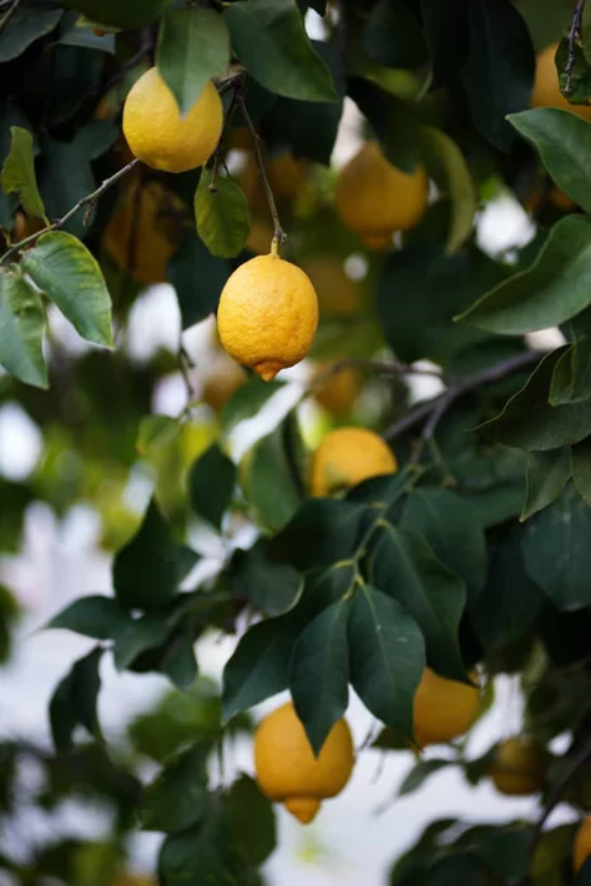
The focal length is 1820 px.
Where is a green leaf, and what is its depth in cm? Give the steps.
Pixel: (423, 594)
Edges: (387, 527), (464, 680)
Size in the image = sqrt((464 - 387)**2 + (680 - 527)**2) = 171 px
Real size ~ 12.1 cm
Distance from the camera = focal length * real size / size in the image = 1820 * 12.1 / 171 = 128.8 cm
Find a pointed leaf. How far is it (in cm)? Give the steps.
Pixel: (321, 672)
Edges: (315, 753), (330, 606)
Size in the image = sqrt((330 - 315)**2 + (753 - 606)**2) = 148 px
Real size ~ 10.1 cm
Distance from the camera = focal length * real size / size in the image = 1820 * 10.1 / 148 = 124.2 cm
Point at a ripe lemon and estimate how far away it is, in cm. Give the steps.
Pixel: (268, 315)
Edges: (265, 380), (271, 254)
Size in the image = sqrt((271 - 265)**2 + (380 - 254)**2) = 126 px
Real size ~ 7.4 cm
Distance from the camera = focal length * real size / size in the image = 1820 * 7.4 / 126 = 106.9 cm
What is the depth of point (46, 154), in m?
1.281
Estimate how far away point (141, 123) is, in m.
1.051
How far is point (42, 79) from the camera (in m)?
1.291
